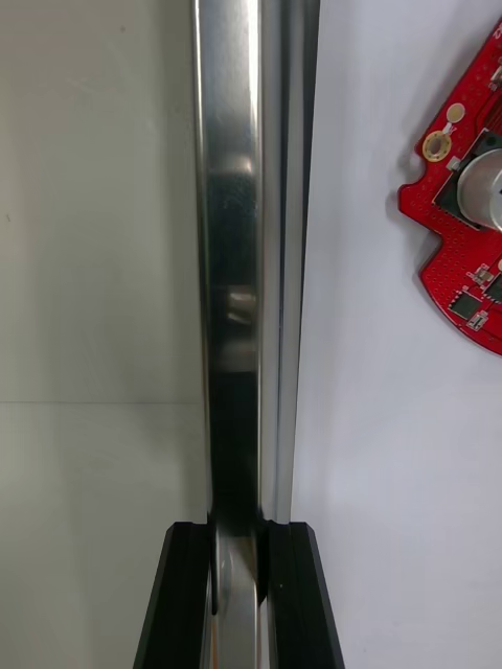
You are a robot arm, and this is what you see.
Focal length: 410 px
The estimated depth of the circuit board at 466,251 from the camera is 10cm.
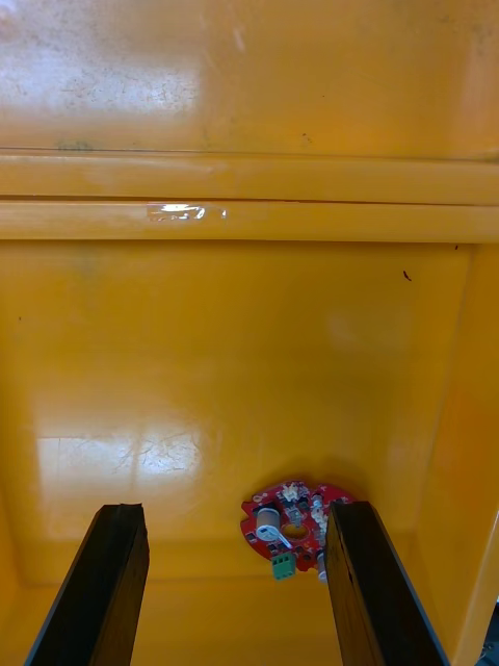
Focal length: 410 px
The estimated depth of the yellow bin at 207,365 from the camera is 25cm.
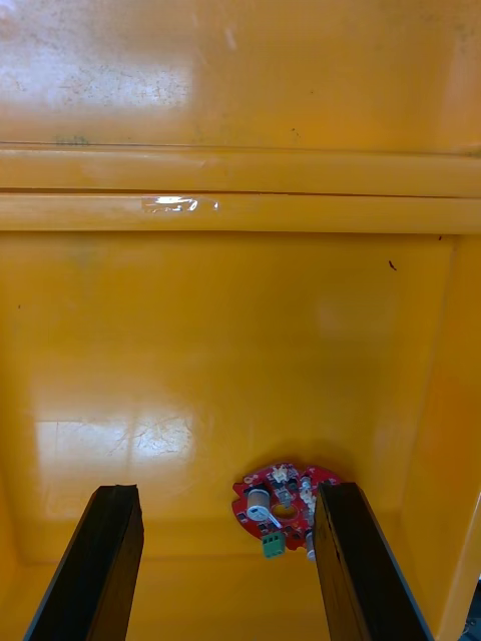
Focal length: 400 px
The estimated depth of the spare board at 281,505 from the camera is 29cm.
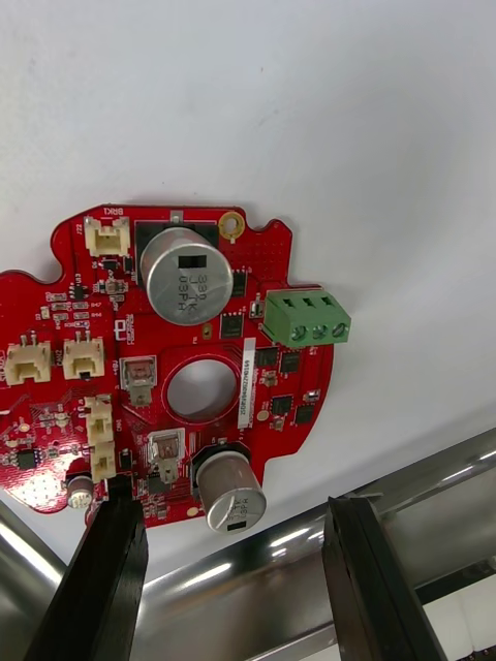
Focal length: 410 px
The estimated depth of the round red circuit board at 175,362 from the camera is 10cm.
